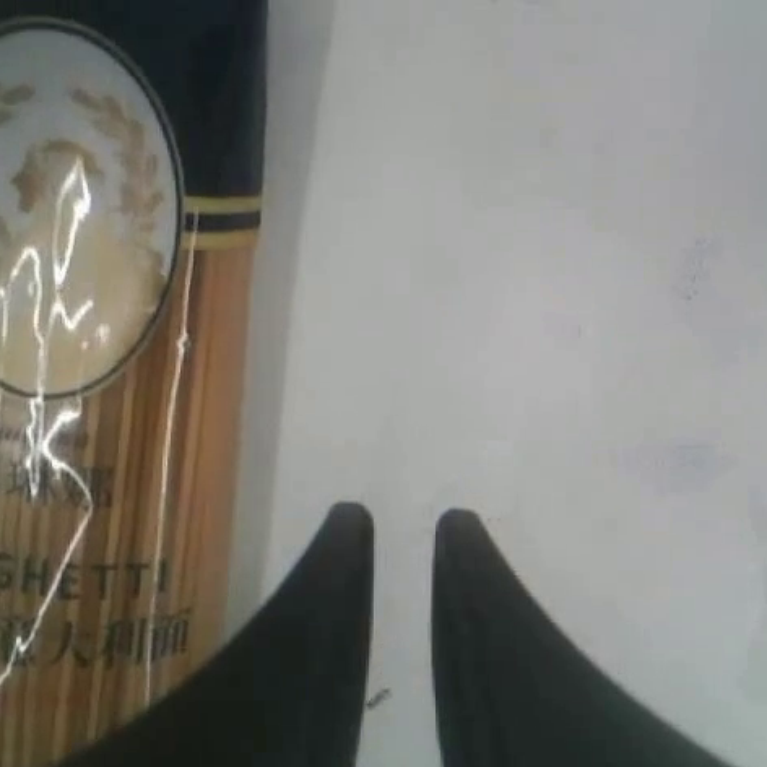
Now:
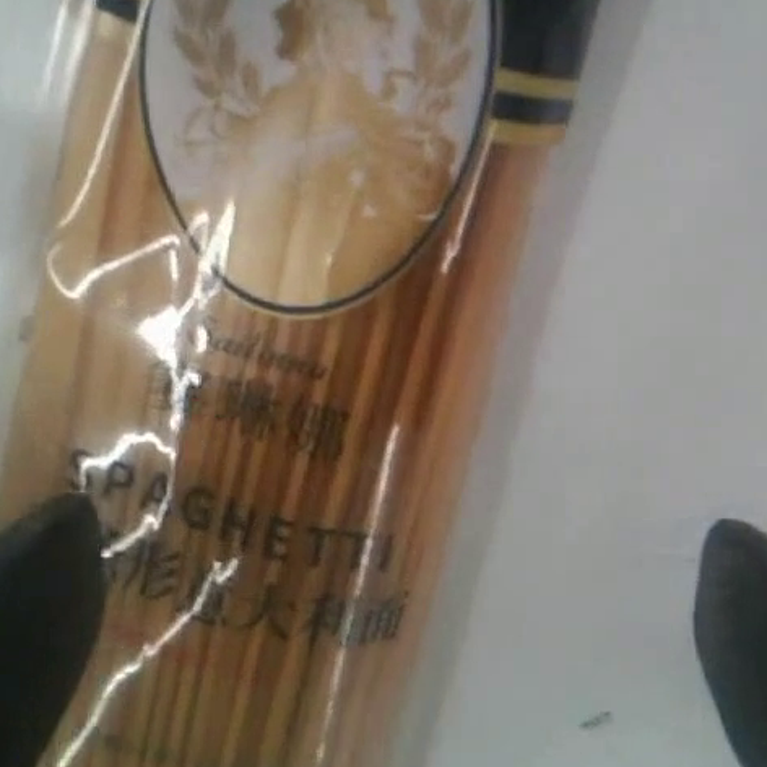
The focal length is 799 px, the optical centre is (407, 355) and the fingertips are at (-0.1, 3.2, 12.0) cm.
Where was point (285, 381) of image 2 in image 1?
[58, 452]
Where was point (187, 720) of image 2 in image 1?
[19, 753]
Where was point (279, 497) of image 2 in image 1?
[66, 547]
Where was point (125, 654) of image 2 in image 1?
out of view
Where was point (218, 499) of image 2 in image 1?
[17, 560]
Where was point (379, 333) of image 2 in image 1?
[129, 401]
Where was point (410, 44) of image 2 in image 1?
[117, 188]
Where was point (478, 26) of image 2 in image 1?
[165, 169]
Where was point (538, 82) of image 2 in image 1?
[222, 201]
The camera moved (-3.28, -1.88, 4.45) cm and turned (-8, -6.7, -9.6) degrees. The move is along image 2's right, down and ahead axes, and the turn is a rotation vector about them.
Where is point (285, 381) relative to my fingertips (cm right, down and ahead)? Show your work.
Match in image 1: (58, 452)
Lens distortion: small
Without the rotation = (58, 452) rotated by (8, 6.7, 9.6) degrees = (163, 289)
Parallax in x = 163 - 285 = -122 px
Pixels from centre = 163 - 407 = -244 px
Depth = (focal length * move right - pixels from centre * move ahead) / parallax = (799 * (-3.28) - (-244) * 4.45) / (-122) = (-2620.72 - (-1085.8)) / (-122) = -1534.92 / (-122) = 12.6 cm
Right of the camera = (x - centre x) * depth / focal length = (285 - 407) * 12.6 / 799 = -1.9 cm
Down from the camera = (y - centre y) * depth / focal length = (381 - 355) * 12.6 / 799 = 0.4 cm
Offset = (right, down, depth) - fingertips = (-1.9, 0.4, 12.6) - (-0.1, 3.2, 12.0) = (-1.8, -2.8, 0.6) cm
Is that point where the fingertips would close? no
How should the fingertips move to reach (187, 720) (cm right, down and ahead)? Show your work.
Match in image 1: (19, 753)
Lens distortion: small
Without the rotation = (19, 753) rotated by (8, 6.7, 9.6) degrees = (99, 552)
Parallax in y = 552 - 720 = -168 px
Pixels from centre = 552 - 355 = 197 px
Depth = (focal length * move down - pixels from centre * move ahead) / parallax = (799 * (-1.88) - 197 * 4.45) / (-168) = (-1502.12 - 876.65) / (-168) = -2378.77 / (-168) = 14.2 cm
Right of the camera = (x - centre x) * depth / focal length = (187 - 407) * 14.2 / 799 = -3.9 cm
Down from the camera = (y - centre y) * depth / focal length = (720 - 355) * 14.2 / 799 = 6.5 cm
Offset = (right, down, depth) - fingertips = (-3.9, 6.5, 14.2) - (-0.1, 3.2, 12.0) = (-3.8, 3.3, 2.2) cm
Is that point where the fingertips would close? no
